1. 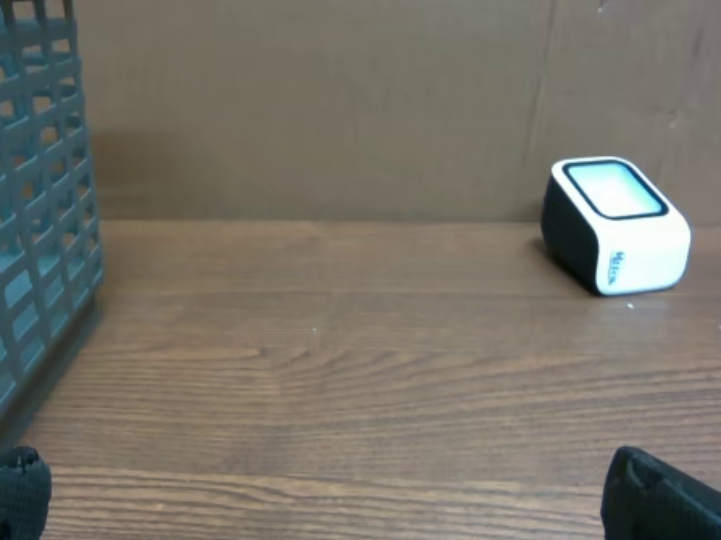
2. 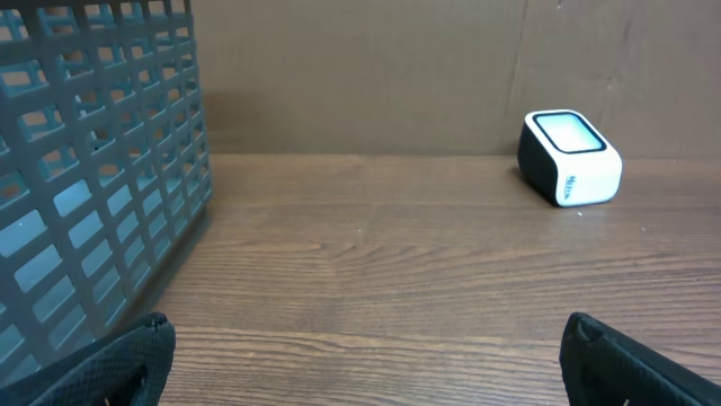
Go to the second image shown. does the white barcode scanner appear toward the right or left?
right

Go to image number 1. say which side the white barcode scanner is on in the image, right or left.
right

